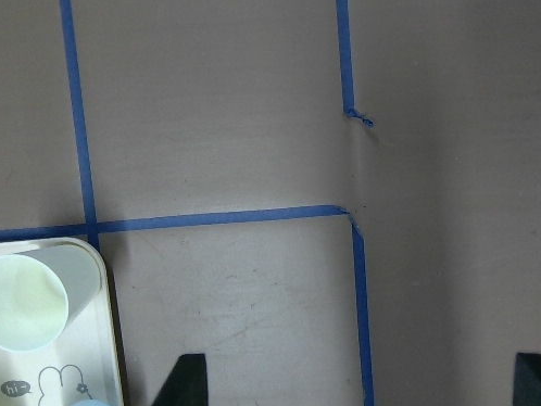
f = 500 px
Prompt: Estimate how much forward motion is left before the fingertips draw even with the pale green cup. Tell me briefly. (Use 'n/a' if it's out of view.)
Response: 26.2 centimetres or so.

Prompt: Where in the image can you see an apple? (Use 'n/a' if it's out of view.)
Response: n/a

